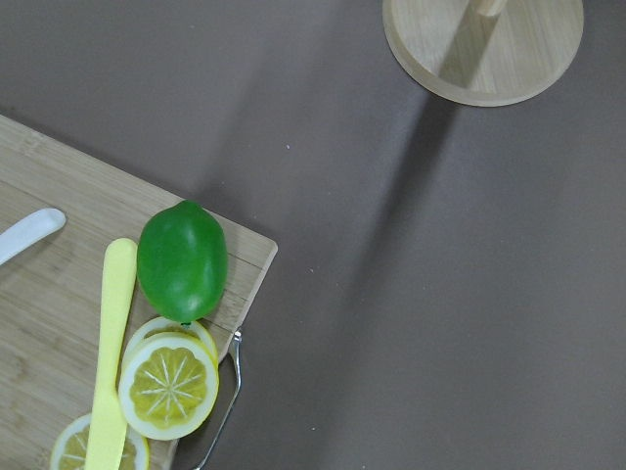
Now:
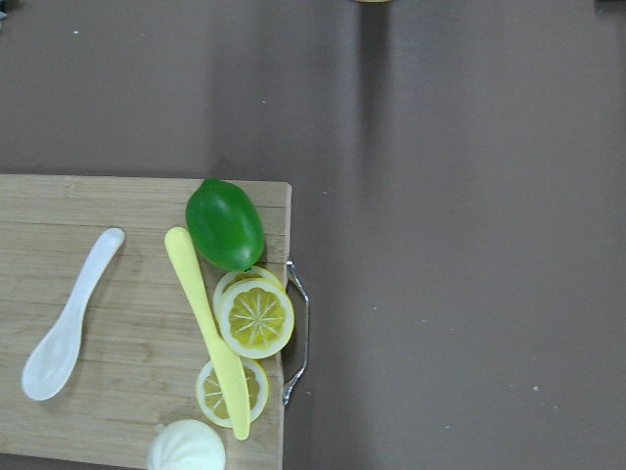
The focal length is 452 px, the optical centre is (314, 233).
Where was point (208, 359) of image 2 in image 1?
[89, 411]
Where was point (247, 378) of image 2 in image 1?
[125, 455]
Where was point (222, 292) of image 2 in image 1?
[144, 336]
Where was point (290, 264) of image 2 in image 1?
[237, 336]
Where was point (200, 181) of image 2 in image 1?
[179, 199]
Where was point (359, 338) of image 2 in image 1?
[280, 458]
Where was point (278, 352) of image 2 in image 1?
[175, 440]
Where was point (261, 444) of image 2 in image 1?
out of view
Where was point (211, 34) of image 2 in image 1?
[263, 57]
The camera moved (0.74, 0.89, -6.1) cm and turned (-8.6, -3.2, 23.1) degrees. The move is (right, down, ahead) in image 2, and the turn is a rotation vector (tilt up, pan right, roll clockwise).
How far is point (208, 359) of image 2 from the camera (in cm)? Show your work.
Same point in image 1: (89, 411)
Lens distortion: small
With the camera's turn undone = (89, 411) rotated by (8.6, 3.2, -23.1) degrees = (198, 398)
Disparity in y = 398 - 359 = 39 px
Pixels from centre = 398 - 233 = 165 px
Depth = (focal length × move down - pixels from centre × move ahead) / disparity = (452 × 0.89 - 165 × (-6.1)) / 39 = (402.28 - (-1006.5)) / 39 = 1408.78 / 39 = 36.1 cm
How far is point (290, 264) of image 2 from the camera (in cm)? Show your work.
Same point in image 1: (237, 336)
Lens distortion: small
With the camera's turn undone = (237, 336) rotated by (8.6, 3.2, -23.1) degrees = (296, 284)
Disparity in y = 284 - 264 = 20 px
Pixels from centre = 284 - 233 = 51 px
Depth = (focal length × move down - pixels from centre × move ahead) / disparity = (452 × 0.89 - 51 × (-6.1)) / 20 = (402.28 - (-311.1)) / 20 = 713.38 / 20 = 35.7 cm
